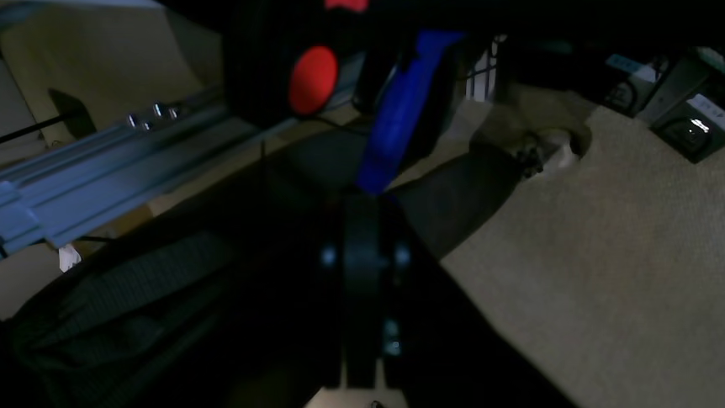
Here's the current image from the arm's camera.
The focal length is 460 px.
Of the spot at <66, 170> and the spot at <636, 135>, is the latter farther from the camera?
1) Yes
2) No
1) Yes
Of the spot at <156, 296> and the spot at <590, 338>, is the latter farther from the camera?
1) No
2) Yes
2) Yes
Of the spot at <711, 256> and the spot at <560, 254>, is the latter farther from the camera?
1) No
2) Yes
2) Yes
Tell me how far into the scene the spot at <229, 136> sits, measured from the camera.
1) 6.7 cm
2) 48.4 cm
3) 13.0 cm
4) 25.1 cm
2) 48.4 cm
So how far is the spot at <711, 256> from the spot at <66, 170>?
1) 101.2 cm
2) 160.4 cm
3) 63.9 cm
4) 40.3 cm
1) 101.2 cm
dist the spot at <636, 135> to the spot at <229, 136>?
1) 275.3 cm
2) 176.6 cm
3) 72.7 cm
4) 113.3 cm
3) 72.7 cm
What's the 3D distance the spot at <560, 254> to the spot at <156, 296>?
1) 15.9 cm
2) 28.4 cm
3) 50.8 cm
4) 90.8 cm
4) 90.8 cm
